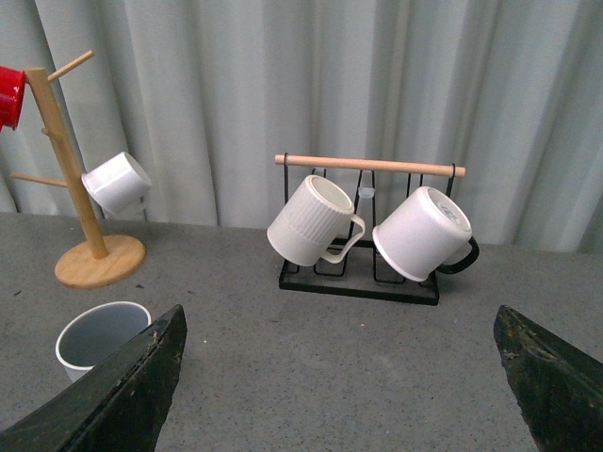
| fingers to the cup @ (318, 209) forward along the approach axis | 0.330m |
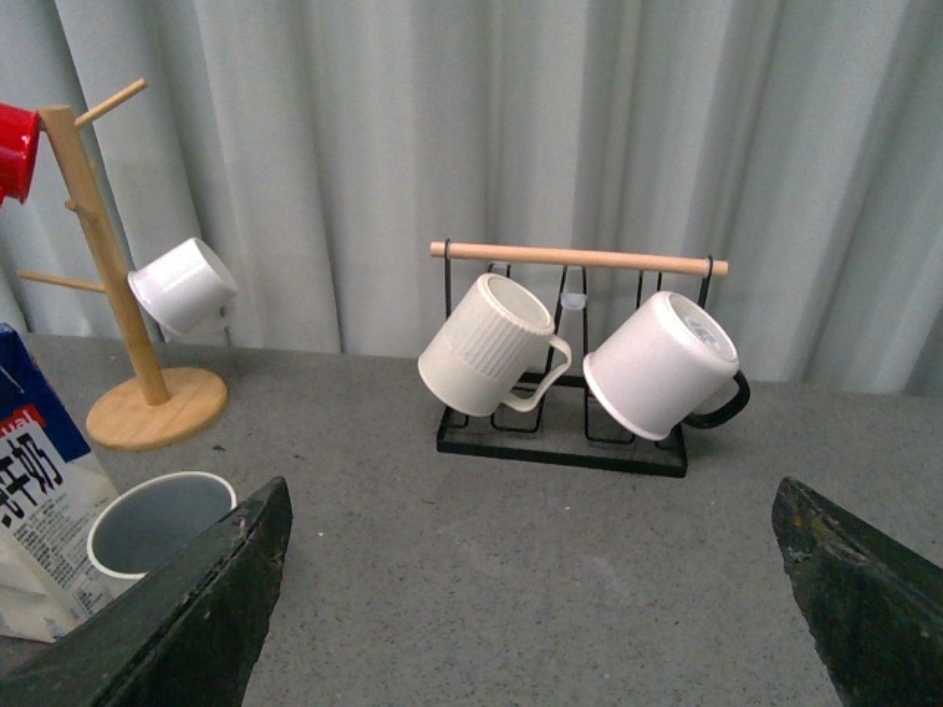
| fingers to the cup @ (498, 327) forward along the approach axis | 0.329m |
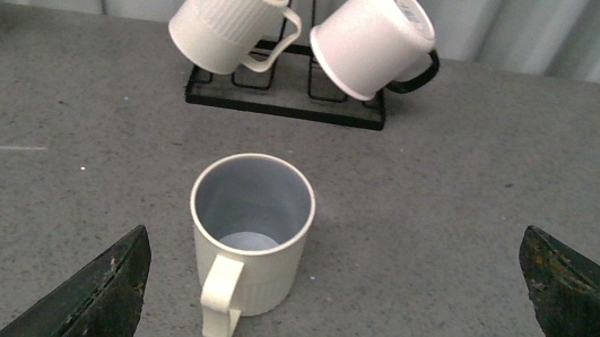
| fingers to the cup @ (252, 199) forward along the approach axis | 0.206m |
